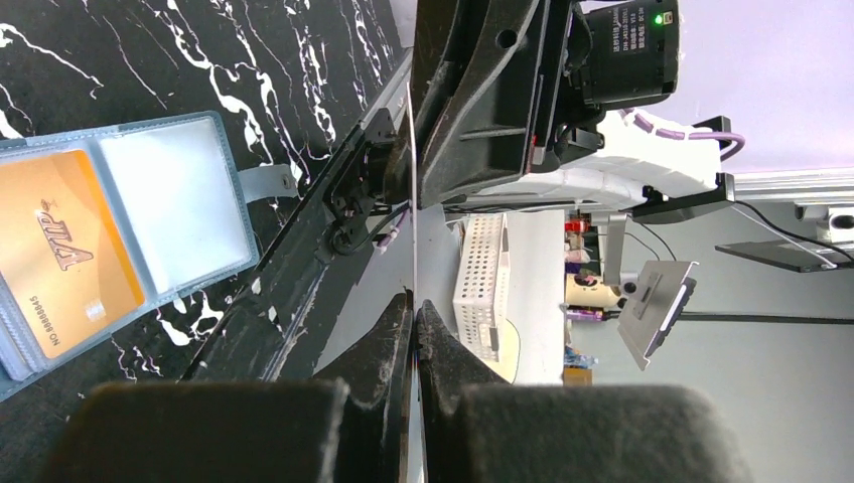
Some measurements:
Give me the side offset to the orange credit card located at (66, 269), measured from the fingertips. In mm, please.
left by 162mm
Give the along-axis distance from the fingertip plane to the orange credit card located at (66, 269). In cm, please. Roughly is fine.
4cm
